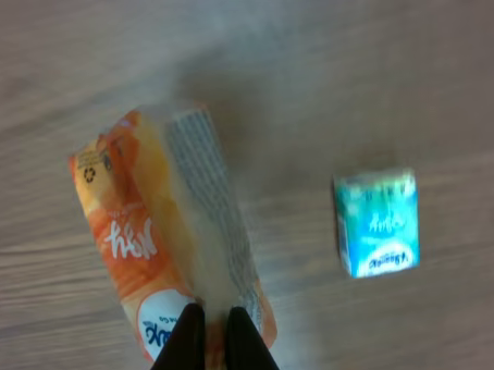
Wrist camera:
To move the teal packet at (374, 195) toward the middle of the image, do I slide it right or left? left
If someone at the camera is told to take the rightmost of the two, which do they pick, the teal packet at (374, 195) or the orange-and-white snack packet at (161, 259)? the teal packet
With equal real widths, which would appear wider in the image: the teal packet at (374, 195) or the orange-and-white snack packet at (161, 259)? the orange-and-white snack packet
To make the orange-and-white snack packet at (161, 259) as far from the camera as the teal packet at (374, 195), which way would the orange-and-white snack packet at (161, 259) need to move, away from the camera or toward the camera? away from the camera
